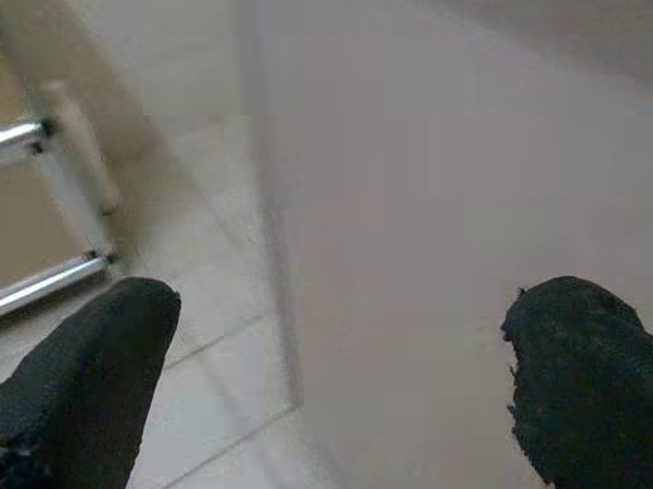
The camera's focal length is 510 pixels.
Is it the case that the spot at (458, 0) lies farther from the camera than the spot at (142, 384)?
=> yes
What distance separates the spot at (538, 75) from the camera?
=> 144 mm
From the camera, how far is the spot at (3, 398)?
=> 61 mm
distance from camera to the spot at (83, 134)?
=> 1017 mm
